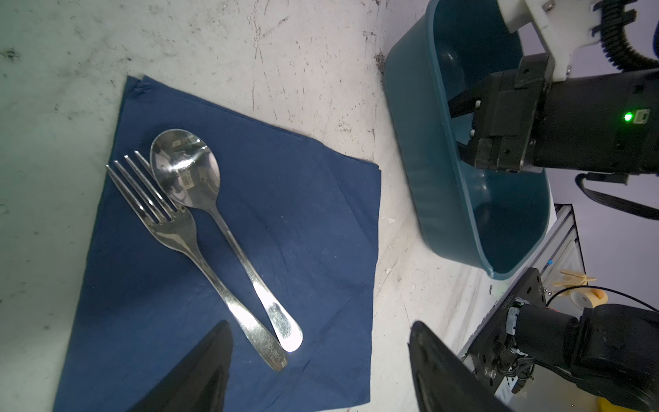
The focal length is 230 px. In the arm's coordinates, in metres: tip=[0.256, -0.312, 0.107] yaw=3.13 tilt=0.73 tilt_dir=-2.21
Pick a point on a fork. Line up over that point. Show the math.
Fork: pixel (172, 228)
Where the gripper would land: (266, 289)
Error right in the image ≈ -0.059 m
Error up in the image ≈ 0.041 m
Image right, in the arm's axes = (cos(yaw), sin(yaw)) = (cos(3.13), sin(3.13)) = (-1.000, 0.012)
Image up, in the arm's axes = (-sin(yaw), cos(yaw)) = (-0.012, -1.000)
Move = error right × image right + error up × image up = -0.059 × (-1.000, 0.012) + 0.041 × (-0.012, -1.000) = (0.059, -0.042) m
New position = tip + move = (0.256, -0.312) + (0.059, -0.042) = (0.315, -0.354) m
Distance to move = √(0.059² + (-0.042)²) = 0.072 m
Lined up already (within 0.02 m)? 0.072 ≥ 0.02, so no
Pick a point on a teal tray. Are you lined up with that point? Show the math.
Teal tray: pixel (481, 210)
Where the gripper would land: (266, 289)
Error right in the image ≈ 0.281 m
Error up in the image ≈ 0.062 m
Image right, in the arm's axes = (cos(yaw), sin(yaw)) = (cos(3.13), sin(3.13)) = (-1.000, 0.012)
Image up, in the arm's axes = (-sin(yaw), cos(yaw)) = (-0.012, -1.000)
Move = error right × image right + error up × image up = 0.281 × (-1.000, 0.012) + 0.062 × (-0.012, -1.000) = (-0.282, -0.059) m
New position = tip + move = (0.256, -0.312) + (-0.282, -0.059) = (-0.026, -0.371) m
Distance to move = √((-0.282)² + (-0.059)²) = 0.288 m
Lined up (within 0.02 m)? 0.288 ≥ 0.02, so no
